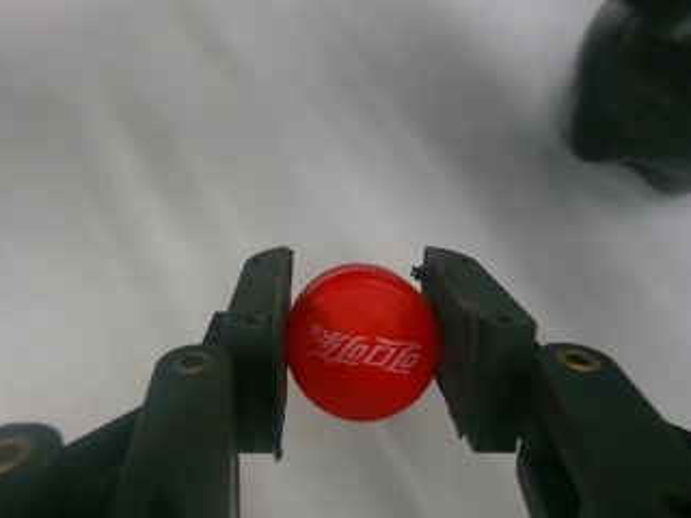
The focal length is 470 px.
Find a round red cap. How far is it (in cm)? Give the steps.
Position in the image: (361, 344)
Edges: (363, 264), (363, 421)
Span in pixels = 421 - 264 = 157 px
Real span ≈ 3.0 cm
Distance = focal length · real span / span in pixels = 470 · 3.0 / 157 = 9.0 cm
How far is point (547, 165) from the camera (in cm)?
15.4
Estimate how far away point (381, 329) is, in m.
0.086
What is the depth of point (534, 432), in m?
0.072
